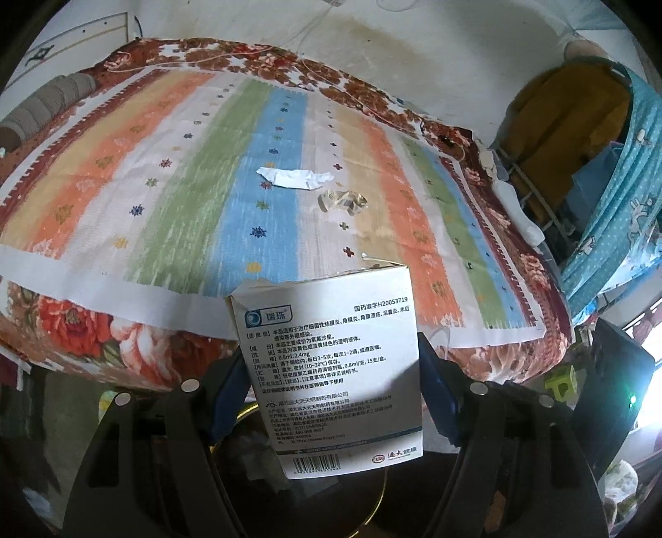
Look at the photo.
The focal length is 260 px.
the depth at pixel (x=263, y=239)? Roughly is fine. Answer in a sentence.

The photo places pixel (x=263, y=239) at a depth of 34 cm.

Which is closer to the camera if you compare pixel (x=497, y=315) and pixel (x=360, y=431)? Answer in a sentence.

Between pixel (x=497, y=315) and pixel (x=360, y=431), the one more in the foreground is pixel (x=360, y=431).

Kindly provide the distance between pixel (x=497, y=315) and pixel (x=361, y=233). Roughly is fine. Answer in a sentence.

Pixel (x=497, y=315) and pixel (x=361, y=233) are 37 cm apart.

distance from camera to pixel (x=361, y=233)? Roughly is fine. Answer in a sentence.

The range from the camera to pixel (x=361, y=233) is 44 cm.

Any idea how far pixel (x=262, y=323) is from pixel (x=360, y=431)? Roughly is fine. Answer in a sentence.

The Euclidean distance from pixel (x=262, y=323) to pixel (x=360, y=431) measures 6 cm.

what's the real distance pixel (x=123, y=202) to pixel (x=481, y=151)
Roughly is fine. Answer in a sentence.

The real-world distance between pixel (x=123, y=202) and pixel (x=481, y=151) is approximately 150 cm.

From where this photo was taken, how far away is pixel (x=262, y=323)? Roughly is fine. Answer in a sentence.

The range from the camera to pixel (x=262, y=323) is 9 cm.

